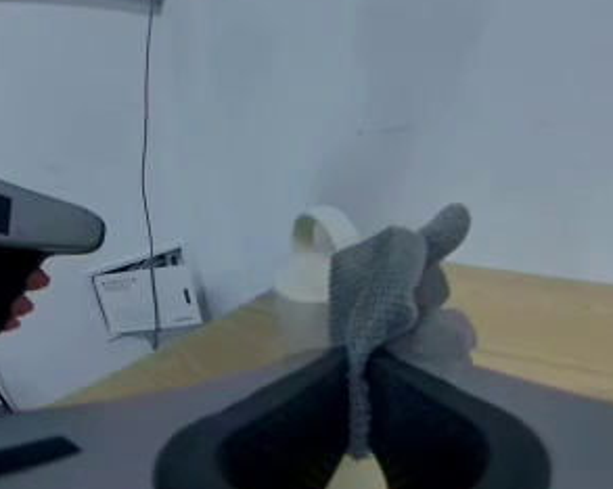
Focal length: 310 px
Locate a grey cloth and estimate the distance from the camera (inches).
(383, 278), 4 in

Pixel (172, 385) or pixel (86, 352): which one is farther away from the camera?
pixel (86, 352)

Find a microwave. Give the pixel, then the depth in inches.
microwave not found

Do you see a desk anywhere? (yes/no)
yes

